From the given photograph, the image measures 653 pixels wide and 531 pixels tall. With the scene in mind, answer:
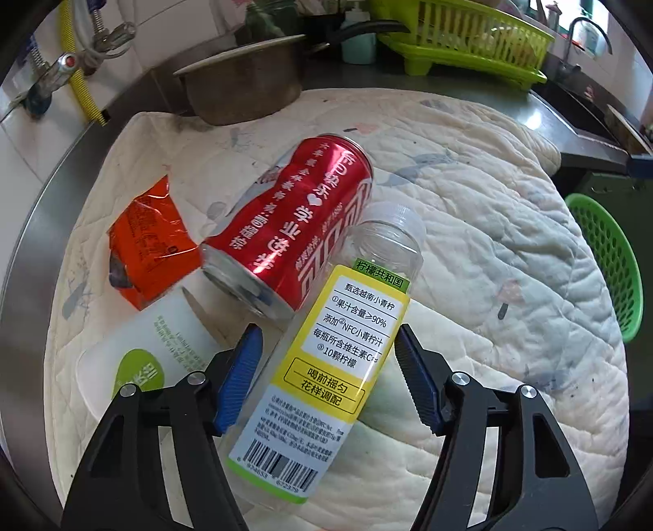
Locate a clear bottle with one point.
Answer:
(339, 339)

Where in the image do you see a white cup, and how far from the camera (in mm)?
(155, 351), 91 mm

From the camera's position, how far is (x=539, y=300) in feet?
0.447

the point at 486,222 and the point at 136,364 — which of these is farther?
the point at 486,222

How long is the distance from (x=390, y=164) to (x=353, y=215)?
0.095m

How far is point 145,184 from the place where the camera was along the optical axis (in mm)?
235

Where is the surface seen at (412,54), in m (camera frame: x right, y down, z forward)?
(0.138, -0.348, 0.292)

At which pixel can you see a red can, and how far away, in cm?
[294,233], 11.2 cm

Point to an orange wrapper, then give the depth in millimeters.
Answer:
(149, 241), 159 millimeters

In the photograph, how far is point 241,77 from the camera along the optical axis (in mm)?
218

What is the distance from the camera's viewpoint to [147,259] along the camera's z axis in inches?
6.00

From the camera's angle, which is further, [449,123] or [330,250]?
[449,123]

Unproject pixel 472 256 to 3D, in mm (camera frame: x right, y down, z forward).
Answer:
(102, -5, 159)

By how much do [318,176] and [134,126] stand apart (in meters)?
0.328

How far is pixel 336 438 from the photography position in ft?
0.245

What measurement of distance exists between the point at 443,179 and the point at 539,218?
10.1cm

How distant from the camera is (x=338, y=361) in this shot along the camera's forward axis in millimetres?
88

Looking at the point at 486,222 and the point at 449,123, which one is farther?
the point at 449,123

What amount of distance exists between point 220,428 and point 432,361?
78mm

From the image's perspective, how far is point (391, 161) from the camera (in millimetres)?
208

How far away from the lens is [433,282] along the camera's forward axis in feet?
0.504
